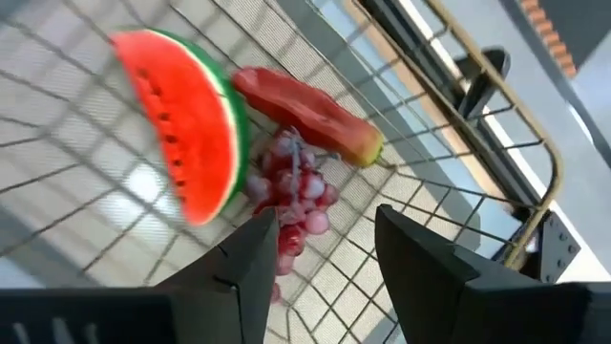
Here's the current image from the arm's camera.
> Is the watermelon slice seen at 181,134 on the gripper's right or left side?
From what I can see, left.
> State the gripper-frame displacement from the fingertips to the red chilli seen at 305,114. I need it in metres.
0.009 metres left, 0.014 metres up and 0.139 metres forward, gripper frame.
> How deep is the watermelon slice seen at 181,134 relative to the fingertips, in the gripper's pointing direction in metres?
Close to 0.122 metres.
